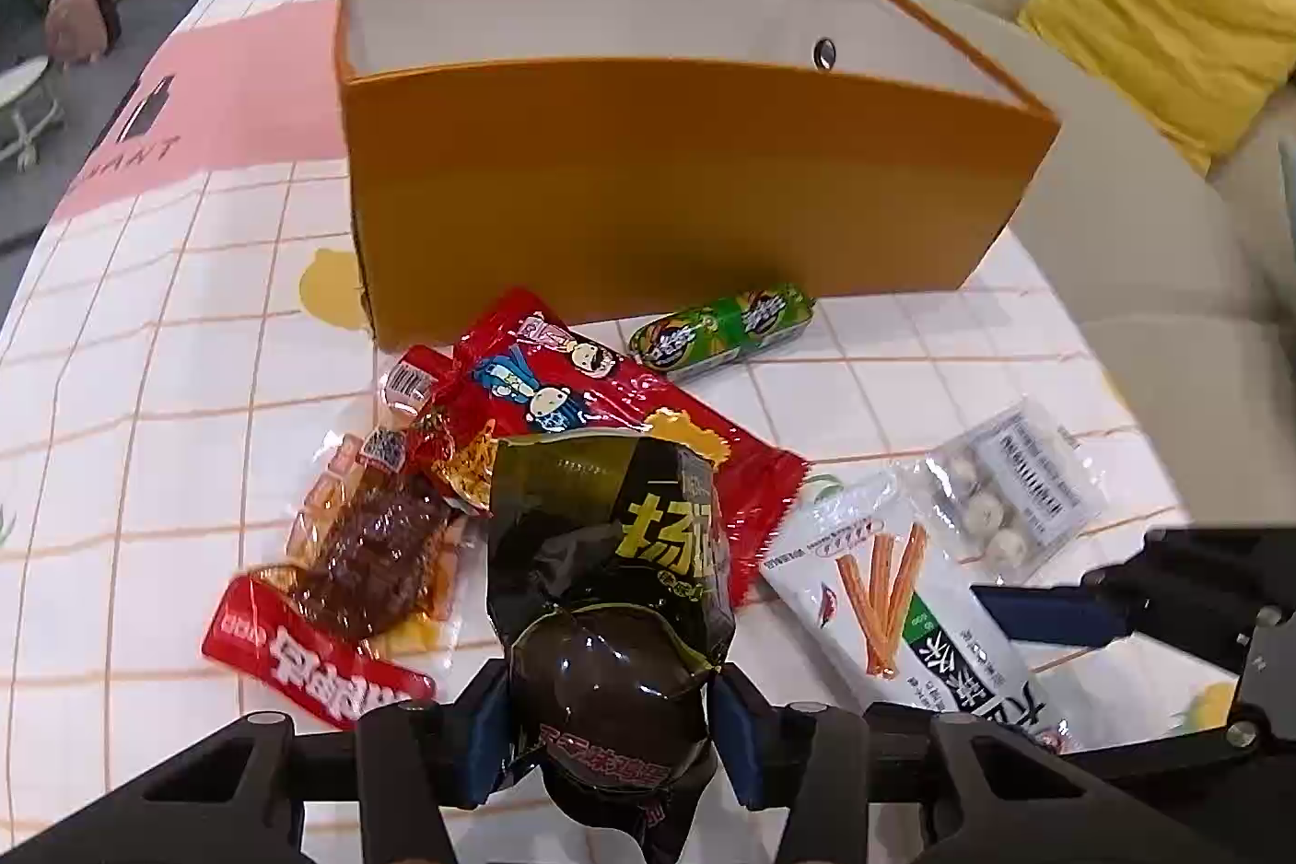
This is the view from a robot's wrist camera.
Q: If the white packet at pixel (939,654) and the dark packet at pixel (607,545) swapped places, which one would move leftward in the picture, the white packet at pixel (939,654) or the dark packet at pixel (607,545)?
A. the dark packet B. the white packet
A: B
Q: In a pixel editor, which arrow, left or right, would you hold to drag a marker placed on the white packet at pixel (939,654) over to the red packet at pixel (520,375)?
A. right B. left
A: B
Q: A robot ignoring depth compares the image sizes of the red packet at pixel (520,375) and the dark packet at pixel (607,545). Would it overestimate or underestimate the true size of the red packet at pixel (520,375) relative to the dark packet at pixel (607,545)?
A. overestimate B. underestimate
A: B
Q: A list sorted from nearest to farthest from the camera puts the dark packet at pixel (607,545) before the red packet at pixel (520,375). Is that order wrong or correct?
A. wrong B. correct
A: B
